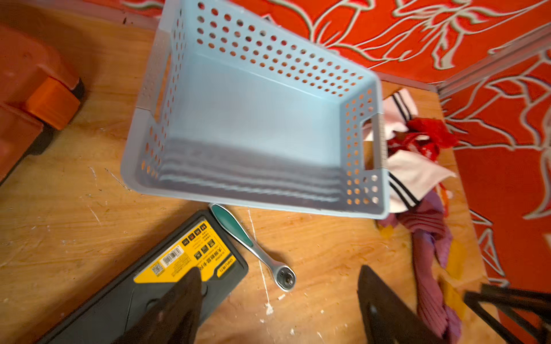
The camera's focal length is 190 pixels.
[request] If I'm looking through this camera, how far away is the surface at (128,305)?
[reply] 17.6 cm.
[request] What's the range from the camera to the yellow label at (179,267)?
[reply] 19.7 cm.
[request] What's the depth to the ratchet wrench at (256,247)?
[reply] 24.8 cm.
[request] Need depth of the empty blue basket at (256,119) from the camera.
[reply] 29.1 cm.
